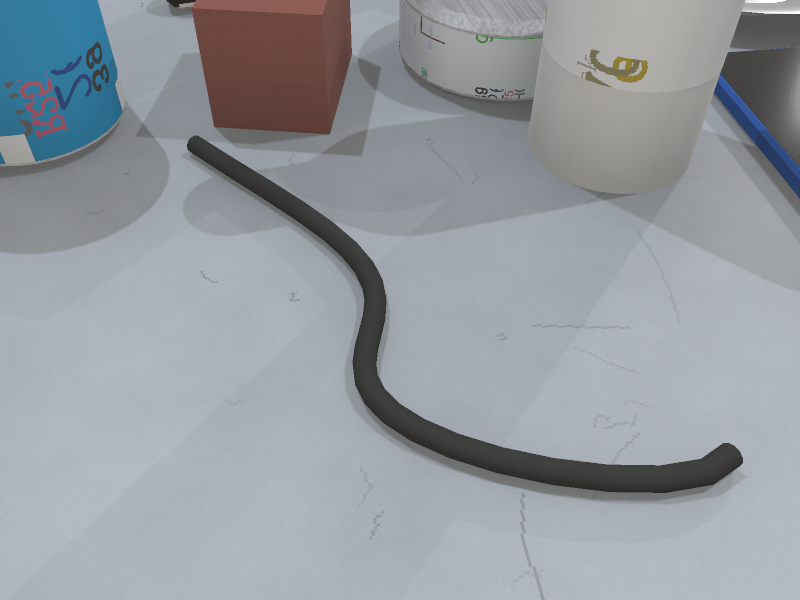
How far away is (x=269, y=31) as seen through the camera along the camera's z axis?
265 millimetres

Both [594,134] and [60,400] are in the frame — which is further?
[594,134]

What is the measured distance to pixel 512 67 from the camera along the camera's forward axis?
0.293 metres

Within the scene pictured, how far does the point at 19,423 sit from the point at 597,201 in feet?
0.627

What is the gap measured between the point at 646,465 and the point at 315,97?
0.173 m

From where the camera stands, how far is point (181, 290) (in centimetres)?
23.5

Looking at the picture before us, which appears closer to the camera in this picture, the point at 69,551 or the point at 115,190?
the point at 69,551

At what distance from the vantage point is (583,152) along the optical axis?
0.263m

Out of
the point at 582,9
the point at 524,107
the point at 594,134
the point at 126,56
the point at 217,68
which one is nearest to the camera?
the point at 582,9

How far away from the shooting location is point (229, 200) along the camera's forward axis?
0.871 feet

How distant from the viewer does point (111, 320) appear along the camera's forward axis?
227 mm

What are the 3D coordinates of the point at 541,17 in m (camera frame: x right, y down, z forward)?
(0.052, -0.104, 0.285)

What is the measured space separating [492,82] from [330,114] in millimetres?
64

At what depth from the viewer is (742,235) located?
0.838 feet

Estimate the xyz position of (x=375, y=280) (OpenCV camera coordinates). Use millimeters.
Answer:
(-7, -6, 230)

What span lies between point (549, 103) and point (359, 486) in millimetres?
148

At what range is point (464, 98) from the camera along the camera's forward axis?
31.0 centimetres
